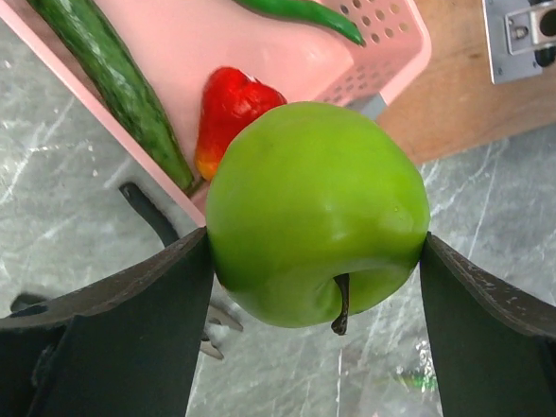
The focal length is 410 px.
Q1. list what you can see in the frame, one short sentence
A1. There's a green apple, a pink basket, a cucumber, a red pepper, a long green pepper, a plier-like tool with dark handles, a wooden surface with a metal bracket, and a grey marbled surface.

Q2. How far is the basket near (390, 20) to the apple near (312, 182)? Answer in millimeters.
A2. 229

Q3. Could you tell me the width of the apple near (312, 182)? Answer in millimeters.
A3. 72

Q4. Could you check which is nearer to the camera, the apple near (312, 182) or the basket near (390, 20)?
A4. apple

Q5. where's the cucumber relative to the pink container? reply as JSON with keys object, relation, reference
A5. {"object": "cucumber", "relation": "in", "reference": "pink basket"}

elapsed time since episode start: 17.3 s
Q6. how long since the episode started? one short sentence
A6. It's been 17.3 s since the episode started.

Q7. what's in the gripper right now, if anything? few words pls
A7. a green apple

